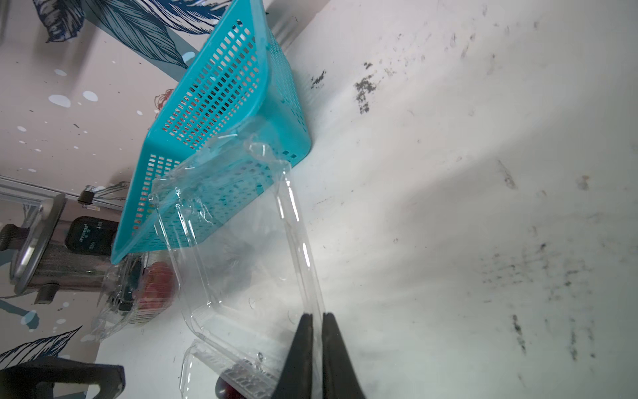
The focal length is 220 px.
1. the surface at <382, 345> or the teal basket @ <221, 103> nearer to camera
Of the two, the surface at <382, 345> and the teal basket @ <221, 103>, the one nearest the camera is the surface at <382, 345>.
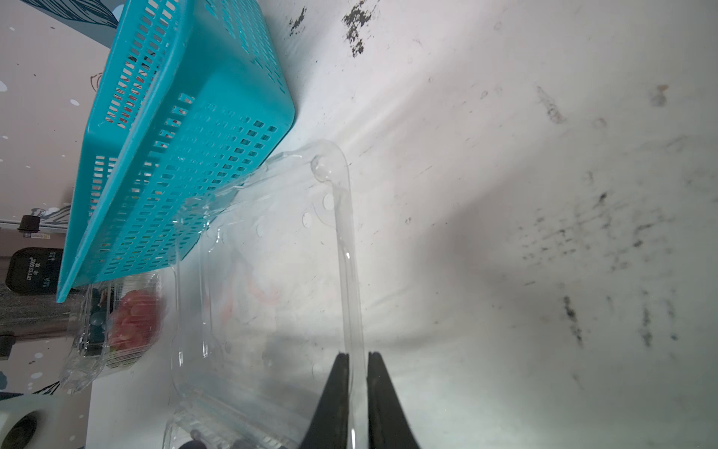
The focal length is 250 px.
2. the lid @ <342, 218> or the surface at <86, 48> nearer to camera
Of the two, the lid @ <342, 218> and the surface at <86, 48>, the one nearest the camera is the lid @ <342, 218>.
